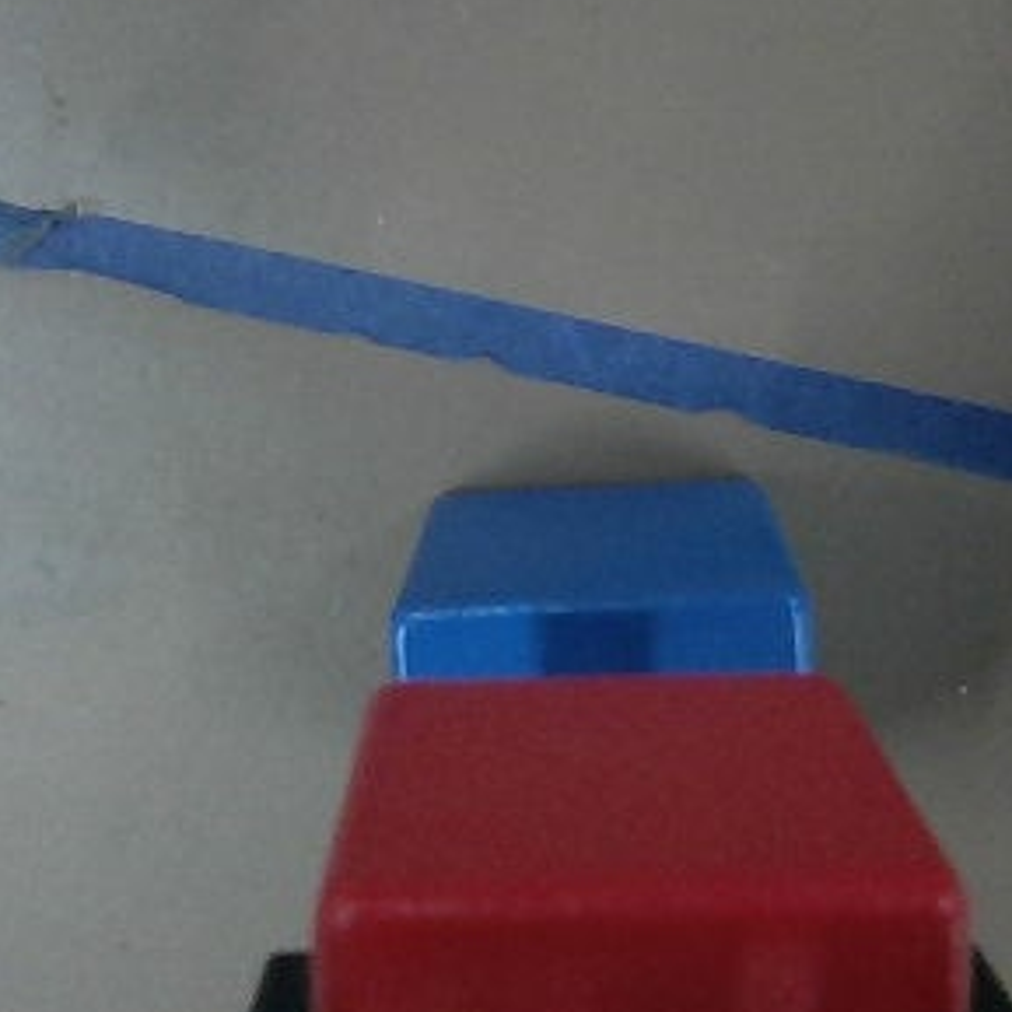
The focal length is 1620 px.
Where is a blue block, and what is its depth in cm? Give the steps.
Pixel: (618, 579)
Edges: (405, 584), (797, 574)
Span in the image = sqrt((797 - 405)**2 + (584 - 574)**2) = 392 px
Actual span ~ 4.8 cm
Depth = focal length * actual span / span in the image = 1620 * 4.8 / 392 = 19.8 cm
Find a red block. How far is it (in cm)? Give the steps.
Pixel: (642, 971)
Edges: (316, 982), (964, 982)
Span in the image = 964 - 316 = 648 px
Actual span ~ 4.9 cm
Depth = focal length * actual span / span in the image = 1620 * 4.9 / 648 = 12.3 cm
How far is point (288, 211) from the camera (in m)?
0.229
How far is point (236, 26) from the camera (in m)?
0.223
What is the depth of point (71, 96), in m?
0.226
